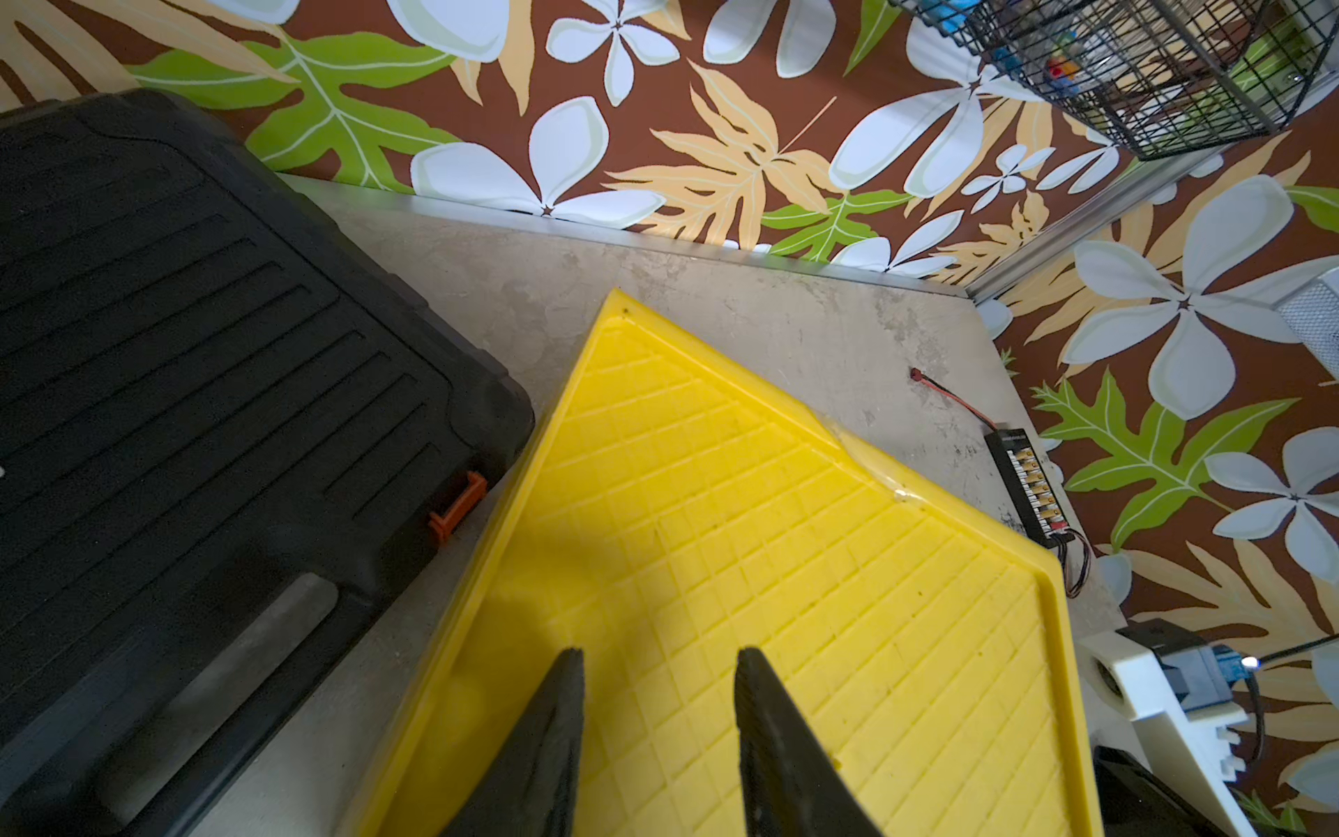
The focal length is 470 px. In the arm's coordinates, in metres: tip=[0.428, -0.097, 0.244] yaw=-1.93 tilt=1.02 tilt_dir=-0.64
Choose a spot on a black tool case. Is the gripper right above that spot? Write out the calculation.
Black tool case: at (181, 326)
Where the gripper would land: (639, 676)
Error right in the picture ≈ -0.175 m
Error up in the picture ≈ 0.132 m
Picture right, in the arm's axes = (cos(yaw), sin(yaw)) = (cos(-1.93), sin(-1.93)) = (-0.352, -0.936)
Picture up, in the arm's axes = (-sin(yaw), cos(yaw)) = (0.936, -0.352)
Move = error right × picture right + error up × picture up = -0.175 × (-0.352, -0.936) + 0.132 × (0.936, -0.352) = (0.185, 0.117) m
Target = tip + move = (0.428, -0.097) + (0.185, 0.117) = (0.613, 0.020) m
Length of the move = √(0.185² + 0.117²) = 0.219 m
Lined up (within 0.02 m)? 0.219 ≥ 0.02, so no
